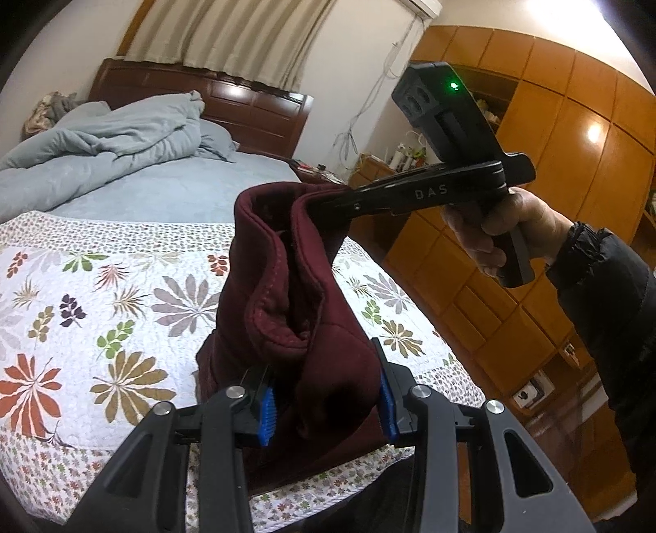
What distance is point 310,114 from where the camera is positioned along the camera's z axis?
1.815m

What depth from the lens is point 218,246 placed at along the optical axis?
65.5cm

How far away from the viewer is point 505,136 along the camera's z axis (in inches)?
45.36

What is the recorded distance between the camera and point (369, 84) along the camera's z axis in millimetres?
1813

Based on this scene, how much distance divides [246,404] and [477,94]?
2.691 metres

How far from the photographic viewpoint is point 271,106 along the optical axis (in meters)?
1.577

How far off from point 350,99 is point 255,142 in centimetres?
97.6

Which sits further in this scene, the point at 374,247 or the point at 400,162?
the point at 374,247

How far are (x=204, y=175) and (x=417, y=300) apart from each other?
5.395ft

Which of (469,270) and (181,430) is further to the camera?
(469,270)

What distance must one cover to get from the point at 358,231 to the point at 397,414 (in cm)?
244.1

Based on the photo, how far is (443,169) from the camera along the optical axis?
0.485 ft

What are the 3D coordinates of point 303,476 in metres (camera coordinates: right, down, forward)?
(-0.035, 0.285, 0.282)

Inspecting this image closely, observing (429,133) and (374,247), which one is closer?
(429,133)

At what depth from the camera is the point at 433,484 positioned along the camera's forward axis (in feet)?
0.141

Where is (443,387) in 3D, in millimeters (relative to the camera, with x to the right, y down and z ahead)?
(288, 266, 535)

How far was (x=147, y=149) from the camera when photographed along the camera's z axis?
80.4 centimetres
